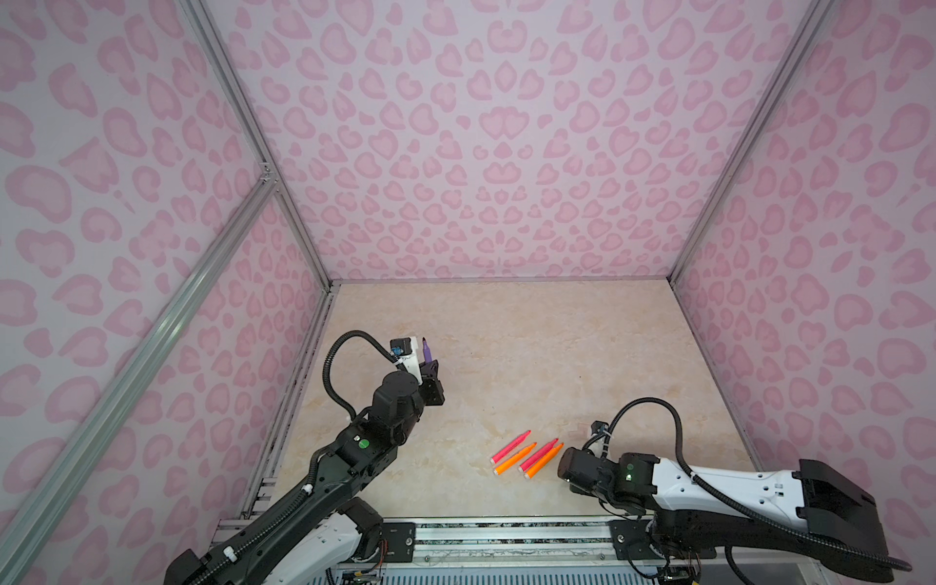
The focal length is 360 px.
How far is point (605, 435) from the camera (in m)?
0.744
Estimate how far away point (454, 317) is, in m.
1.139
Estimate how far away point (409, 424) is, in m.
0.617
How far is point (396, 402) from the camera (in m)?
0.558
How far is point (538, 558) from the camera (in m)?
0.733
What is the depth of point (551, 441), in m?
0.884
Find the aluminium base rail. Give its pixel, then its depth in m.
(464, 552), 0.739 m
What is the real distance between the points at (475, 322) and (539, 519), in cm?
55.3
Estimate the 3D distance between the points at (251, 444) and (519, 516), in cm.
66.2
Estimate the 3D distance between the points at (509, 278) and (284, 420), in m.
0.796
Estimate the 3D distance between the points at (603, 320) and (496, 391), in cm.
41.2
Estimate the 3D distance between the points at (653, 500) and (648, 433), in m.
0.378
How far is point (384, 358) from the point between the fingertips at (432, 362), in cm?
16.1
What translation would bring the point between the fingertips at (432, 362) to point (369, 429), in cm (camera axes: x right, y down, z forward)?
-7.9, 8.4, -18.4
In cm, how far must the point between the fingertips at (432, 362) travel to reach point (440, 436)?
23.3
